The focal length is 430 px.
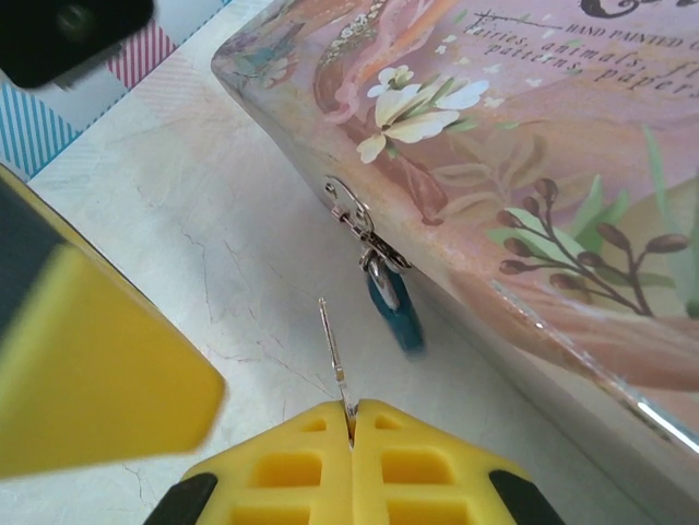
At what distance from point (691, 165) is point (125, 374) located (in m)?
0.089

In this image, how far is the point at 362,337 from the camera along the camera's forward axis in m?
0.177

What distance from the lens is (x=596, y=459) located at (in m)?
0.114

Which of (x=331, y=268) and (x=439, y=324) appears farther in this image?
(x=331, y=268)

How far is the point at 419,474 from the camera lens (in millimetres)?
73

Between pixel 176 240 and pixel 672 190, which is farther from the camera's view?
pixel 176 240

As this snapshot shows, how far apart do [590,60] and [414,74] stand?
4.0 centimetres

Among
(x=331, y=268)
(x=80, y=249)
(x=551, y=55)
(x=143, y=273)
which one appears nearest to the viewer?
(x=80, y=249)

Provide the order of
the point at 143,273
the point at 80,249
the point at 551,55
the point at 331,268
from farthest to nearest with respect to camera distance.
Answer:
the point at 143,273
the point at 331,268
the point at 551,55
the point at 80,249

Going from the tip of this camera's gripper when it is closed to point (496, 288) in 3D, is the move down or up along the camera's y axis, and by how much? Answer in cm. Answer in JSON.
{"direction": "up", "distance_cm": 3.1}

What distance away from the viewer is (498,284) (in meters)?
0.067

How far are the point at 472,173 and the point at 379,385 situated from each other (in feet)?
0.336

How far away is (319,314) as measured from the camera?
0.194 m

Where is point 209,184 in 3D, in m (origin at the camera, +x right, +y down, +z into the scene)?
(-0.096, -0.057, 0.305)

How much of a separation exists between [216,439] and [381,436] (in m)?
0.133

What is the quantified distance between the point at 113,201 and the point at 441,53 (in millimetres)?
341

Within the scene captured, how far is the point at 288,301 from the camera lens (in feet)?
0.678

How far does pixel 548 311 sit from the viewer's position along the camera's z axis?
2.40 inches

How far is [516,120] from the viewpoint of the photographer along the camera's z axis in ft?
0.274

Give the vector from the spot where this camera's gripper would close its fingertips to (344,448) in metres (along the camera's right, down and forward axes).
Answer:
(-0.001, -0.005, -0.023)

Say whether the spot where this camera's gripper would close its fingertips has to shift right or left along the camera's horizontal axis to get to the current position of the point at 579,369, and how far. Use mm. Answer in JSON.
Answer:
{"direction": "right", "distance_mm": 30}

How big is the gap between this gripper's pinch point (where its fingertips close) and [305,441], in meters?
0.022

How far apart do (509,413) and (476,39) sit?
10.9cm

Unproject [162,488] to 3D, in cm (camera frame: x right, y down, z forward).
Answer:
(-7.8, 9.6, 18.1)

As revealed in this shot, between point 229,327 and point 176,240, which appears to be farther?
point 176,240

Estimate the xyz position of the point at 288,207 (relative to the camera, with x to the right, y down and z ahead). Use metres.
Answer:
(-0.032, -0.033, 0.247)

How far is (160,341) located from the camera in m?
0.066
